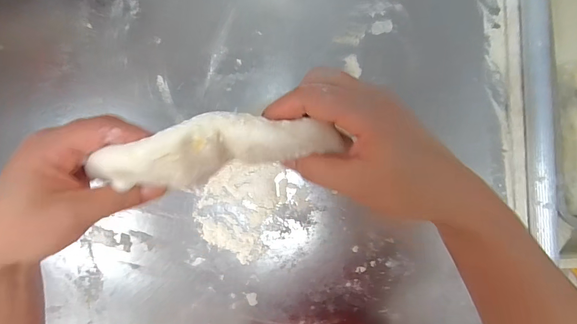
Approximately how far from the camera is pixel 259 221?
51.0 cm

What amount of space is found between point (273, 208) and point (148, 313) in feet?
0.811

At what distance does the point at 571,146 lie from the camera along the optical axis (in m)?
0.500

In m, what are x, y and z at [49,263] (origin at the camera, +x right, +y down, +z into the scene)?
(-0.357, 0.151, 0.519)

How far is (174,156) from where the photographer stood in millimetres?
202

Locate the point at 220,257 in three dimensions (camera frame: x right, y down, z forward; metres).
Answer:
(-0.099, 0.139, 0.512)

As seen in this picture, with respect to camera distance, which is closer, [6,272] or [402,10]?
[6,272]

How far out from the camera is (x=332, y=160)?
0.738 feet

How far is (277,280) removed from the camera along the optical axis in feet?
1.671

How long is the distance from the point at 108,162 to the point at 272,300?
1.221ft

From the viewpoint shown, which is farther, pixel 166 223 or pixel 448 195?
pixel 166 223

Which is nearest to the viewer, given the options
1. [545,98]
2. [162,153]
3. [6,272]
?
[162,153]

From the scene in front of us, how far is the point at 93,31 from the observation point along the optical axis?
522 millimetres

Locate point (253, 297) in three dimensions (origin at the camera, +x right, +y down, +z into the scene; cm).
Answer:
(-5.1, 19.4, 50.9)

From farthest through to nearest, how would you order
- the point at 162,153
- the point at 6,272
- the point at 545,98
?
the point at 545,98
the point at 6,272
the point at 162,153

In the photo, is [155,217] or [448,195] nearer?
[448,195]

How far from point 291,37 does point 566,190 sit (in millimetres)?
433

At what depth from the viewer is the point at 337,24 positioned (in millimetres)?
499

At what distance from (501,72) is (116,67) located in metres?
0.544

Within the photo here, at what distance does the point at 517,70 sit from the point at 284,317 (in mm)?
465

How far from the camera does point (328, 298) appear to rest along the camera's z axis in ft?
1.652

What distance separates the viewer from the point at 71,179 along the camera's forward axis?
0.212 meters

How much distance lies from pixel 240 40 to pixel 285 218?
263mm
